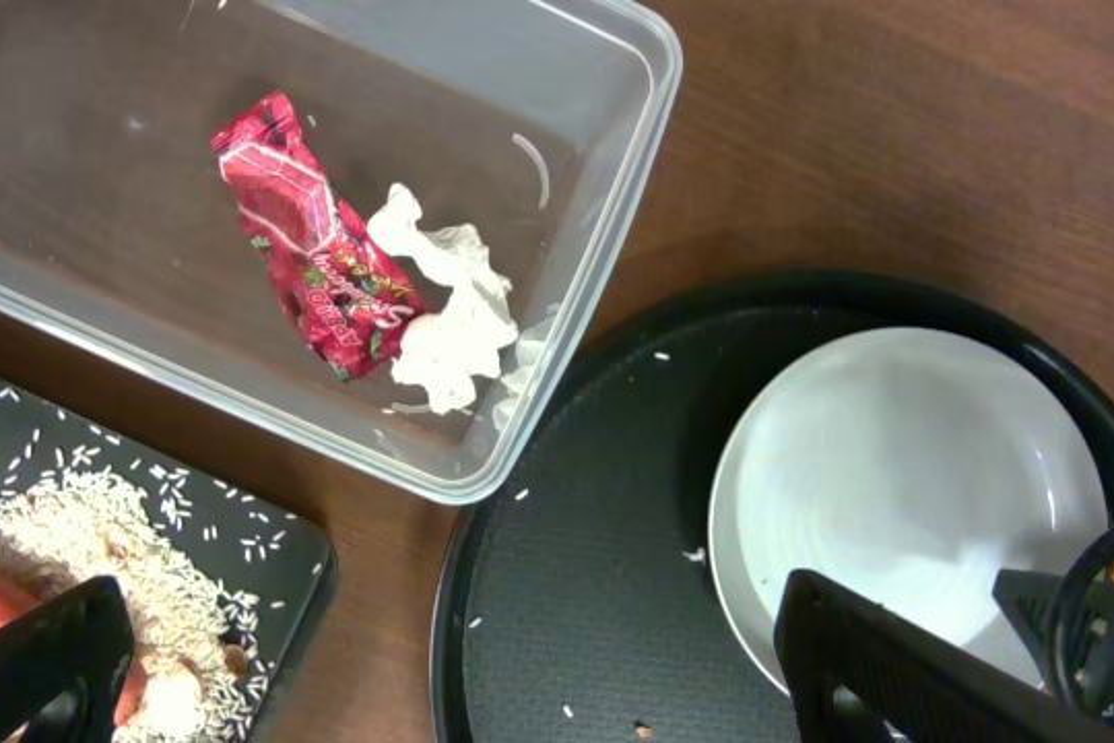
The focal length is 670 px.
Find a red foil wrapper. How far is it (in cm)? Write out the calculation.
Position in the image: (349, 300)
Opposite edges: (231, 123), (389, 358)
Apparent span = √((389 − 231)² + (358 − 123)²) = 283 px
True span ≈ 12.9 cm
Depth = focal length × true span ÷ apparent span = 670 × 12.9 ÷ 283 = 30.5 cm
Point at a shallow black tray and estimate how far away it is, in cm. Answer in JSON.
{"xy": [603, 638], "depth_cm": 31.8}
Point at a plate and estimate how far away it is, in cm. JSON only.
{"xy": [908, 477], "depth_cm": 32.6}
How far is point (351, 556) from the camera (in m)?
0.317
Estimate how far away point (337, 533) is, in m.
0.317
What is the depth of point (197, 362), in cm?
30.5
